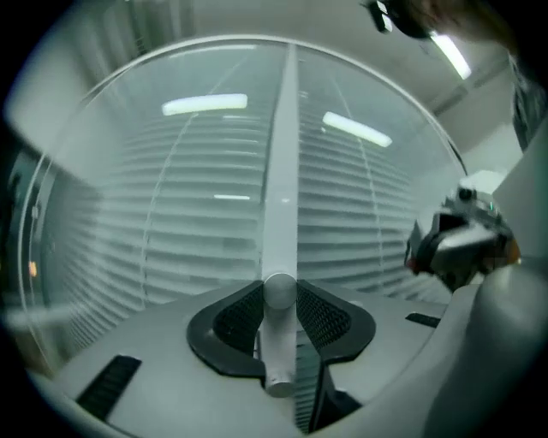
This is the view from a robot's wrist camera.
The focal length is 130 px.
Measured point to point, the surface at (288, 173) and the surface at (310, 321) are 0.15 metres apart.
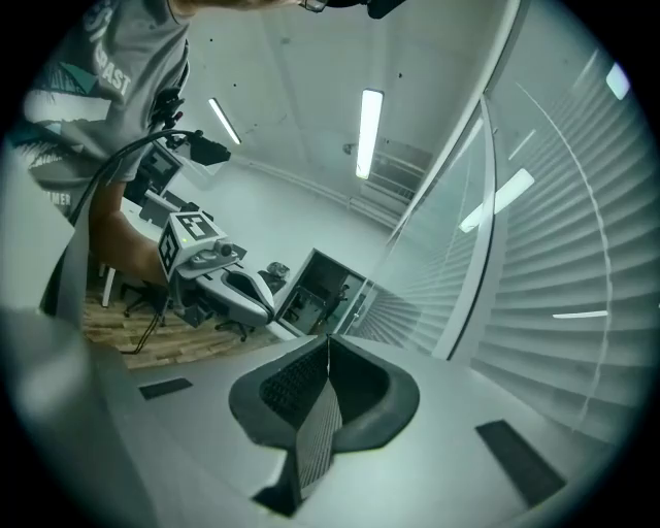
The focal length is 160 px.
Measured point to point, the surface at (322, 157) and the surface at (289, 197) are 1.24 metres apart.
